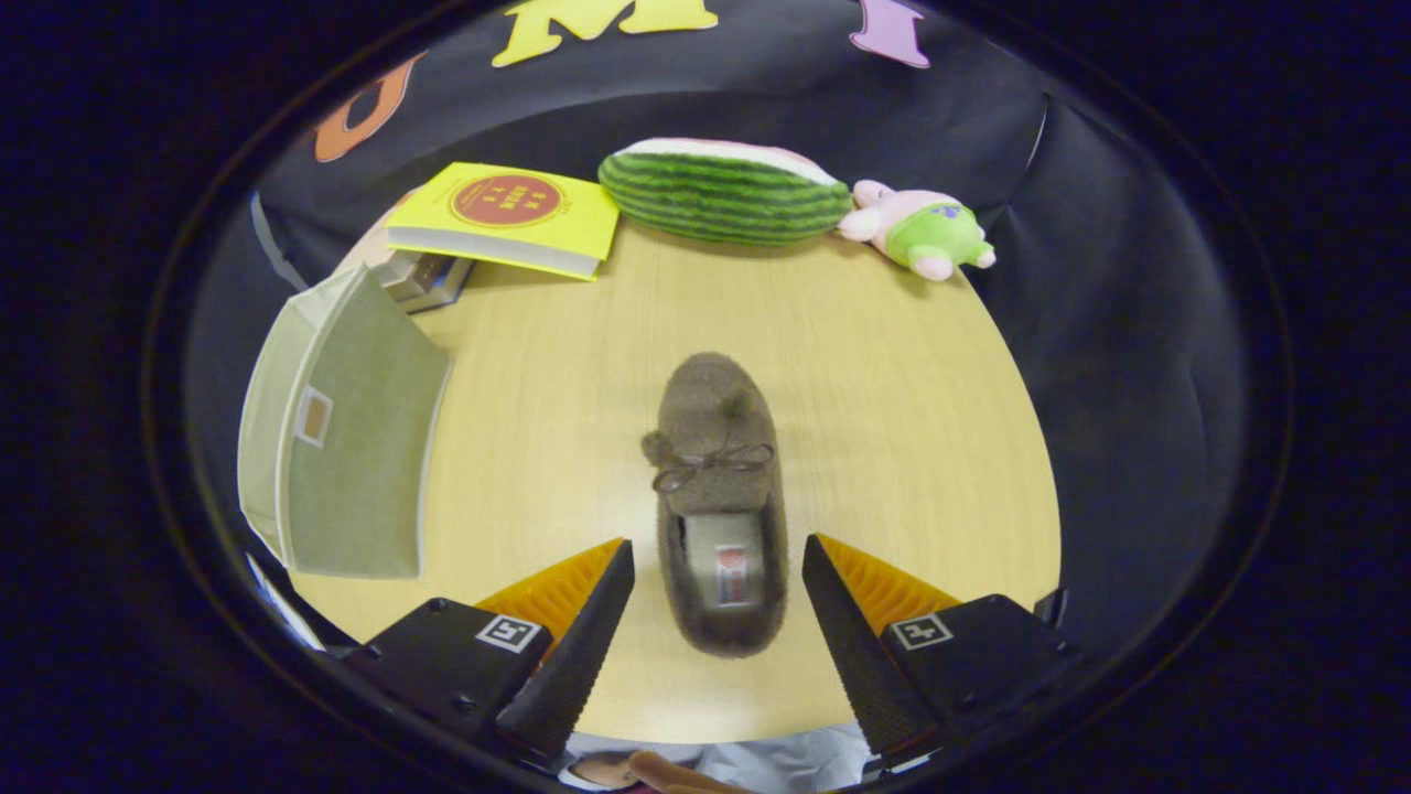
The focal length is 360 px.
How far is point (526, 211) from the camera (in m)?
0.30
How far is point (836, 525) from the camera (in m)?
0.25
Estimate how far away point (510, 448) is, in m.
0.27
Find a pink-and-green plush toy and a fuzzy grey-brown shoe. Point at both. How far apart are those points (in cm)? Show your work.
Pink-and-green plush toy: at (918, 224), depth ≈ 30.7 cm
Fuzzy grey-brown shoe: at (712, 444), depth ≈ 21.2 cm
Gap across the image ≈ 35.3 cm
Depth gap = 30.7 - 21.2 = 9.5 cm
Total distance = √(gap across the image² + depth gap²) = √(35.3² + 9.5²) = 36.6 cm
